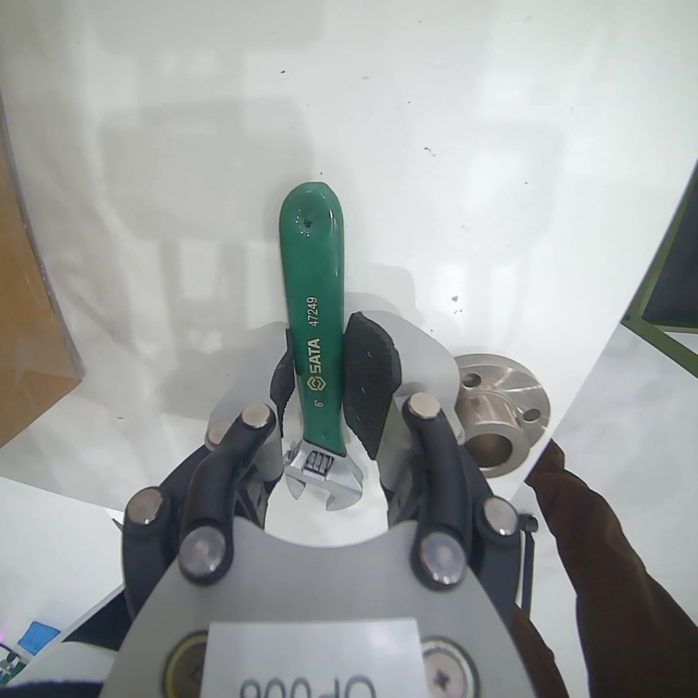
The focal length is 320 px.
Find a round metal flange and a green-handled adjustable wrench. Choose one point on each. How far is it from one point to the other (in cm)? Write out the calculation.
Round metal flange: pixel (502, 403), depth: about 11.5 cm
Green-handled adjustable wrench: pixel (310, 211), depth: about 9.7 cm
Difference in the image plane: about 9.4 cm
Depth difference = 11.5 - 9.7 = 1.8 cm
Straight-line distance = sqrt(difference in the image plane^2 + depth difference^2) = sqrt(9.4^2 + 1.8^2) = 9.6 cm
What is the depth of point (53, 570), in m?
1.71
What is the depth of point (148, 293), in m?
0.13
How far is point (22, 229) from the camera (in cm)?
12.1
